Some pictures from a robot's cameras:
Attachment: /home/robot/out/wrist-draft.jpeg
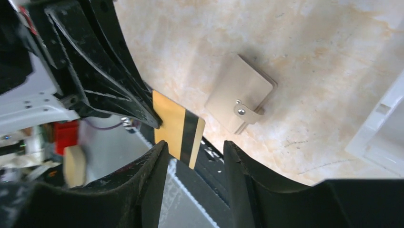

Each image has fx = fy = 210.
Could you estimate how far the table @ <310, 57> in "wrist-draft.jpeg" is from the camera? 25.2 centimeters
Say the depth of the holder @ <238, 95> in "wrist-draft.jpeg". 30.8 centimeters
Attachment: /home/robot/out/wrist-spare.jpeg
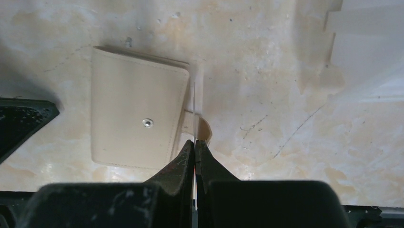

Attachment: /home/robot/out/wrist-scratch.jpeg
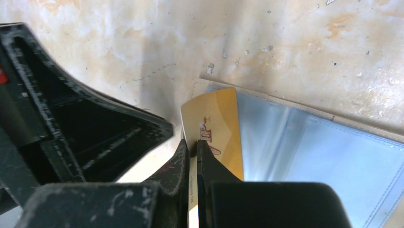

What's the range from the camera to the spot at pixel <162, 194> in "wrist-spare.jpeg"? 3.8 centimeters
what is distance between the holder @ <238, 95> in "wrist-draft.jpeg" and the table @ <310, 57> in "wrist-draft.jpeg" 10.5 centimeters
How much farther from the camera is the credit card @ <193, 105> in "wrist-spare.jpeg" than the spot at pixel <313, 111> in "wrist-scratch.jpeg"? 4.9 centimeters
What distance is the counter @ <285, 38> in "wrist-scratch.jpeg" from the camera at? 13.3 centimeters
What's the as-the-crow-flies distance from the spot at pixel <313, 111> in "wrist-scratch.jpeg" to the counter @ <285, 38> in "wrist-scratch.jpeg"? 5.2 centimeters
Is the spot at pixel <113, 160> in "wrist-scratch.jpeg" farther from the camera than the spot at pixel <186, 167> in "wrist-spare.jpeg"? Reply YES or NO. YES
